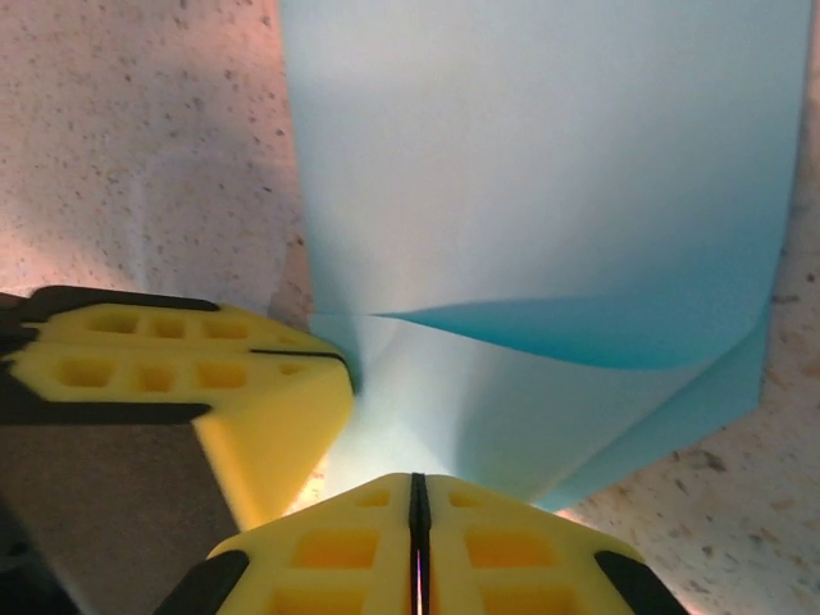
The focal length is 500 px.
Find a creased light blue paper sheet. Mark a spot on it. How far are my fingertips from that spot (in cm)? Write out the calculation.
Where the fingertips would meet: pixel (419, 499), depth ≈ 9.3 cm
Creased light blue paper sheet: pixel (547, 185), depth ≈ 8.7 cm
Ahead = object depth − fingertip depth = 8.7 − 9.3 = -0.6 cm
Right of the fingertips ≈ 2.2 cm
Down from the fingertips ≈ -5.7 cm
Total distance = √(ahead² + right² + down²) = √((-0.6)² + 2.2² + (-5.7)²) = 6.1 cm
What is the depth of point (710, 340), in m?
0.08
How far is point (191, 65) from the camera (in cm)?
14.3
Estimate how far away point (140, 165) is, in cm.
17.2
